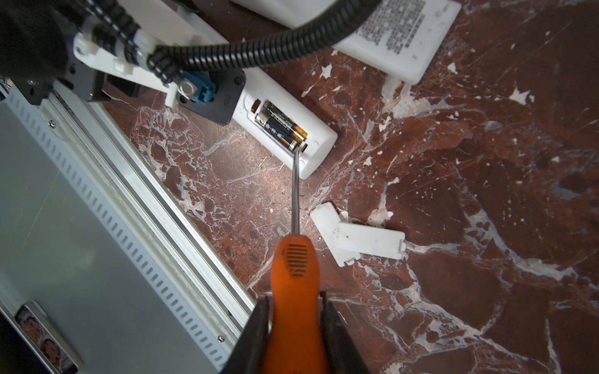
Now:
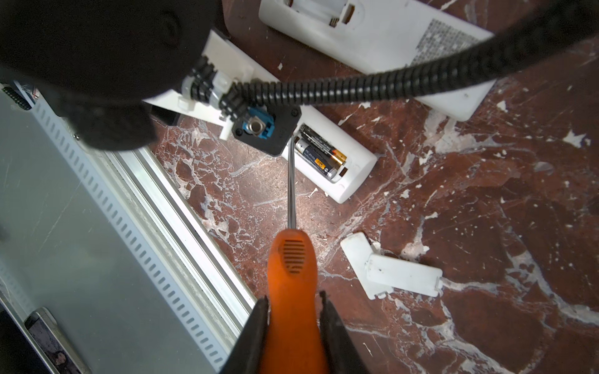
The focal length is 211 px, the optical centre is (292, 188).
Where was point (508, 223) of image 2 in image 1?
[464, 184]
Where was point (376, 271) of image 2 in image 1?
[344, 238]
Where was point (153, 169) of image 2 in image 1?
[128, 153]
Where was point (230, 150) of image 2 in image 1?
[201, 128]
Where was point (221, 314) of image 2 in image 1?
[204, 293]
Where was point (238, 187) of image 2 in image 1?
[211, 165]
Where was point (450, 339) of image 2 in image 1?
[417, 301]
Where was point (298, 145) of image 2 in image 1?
[259, 119]
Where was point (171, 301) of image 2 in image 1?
[154, 284]
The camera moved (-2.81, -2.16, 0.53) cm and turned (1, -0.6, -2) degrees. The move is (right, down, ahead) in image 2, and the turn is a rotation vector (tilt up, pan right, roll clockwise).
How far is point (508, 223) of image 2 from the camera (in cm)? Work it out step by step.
In image 1: (464, 184)
Lens distortion: small
With the camera's turn undone = (464, 184) rotated by (-1, 0.6, 2) degrees = (468, 194)
Parallax in x = 468 - 508 = -40 px
Pixels from centre = 468 - 292 = 176 px
Depth = (focal length * move right - pixels from centre * move ahead) / parallax = (211 * (-2.81) - 176 * 0.53) / (-40) = (-592.91 - 93.28) / (-40) = -686.19 / (-40) = 17.2 cm
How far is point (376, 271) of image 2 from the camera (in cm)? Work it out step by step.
In image 1: (344, 238)
Lens distortion: small
With the camera's turn undone = (344, 238) rotated by (-1, 0.6, 2) degrees = (345, 244)
Parallax in x = 345 - 376 = -31 px
Pixels from centre = 345 - 292 = 53 px
Depth = (focal length * move right - pixels from centre * move ahead) / parallax = (211 * (-2.81) - 53 * 0.53) / (-31) = (-592.91 - 28.09) / (-31) = -621 / (-31) = 20.0 cm
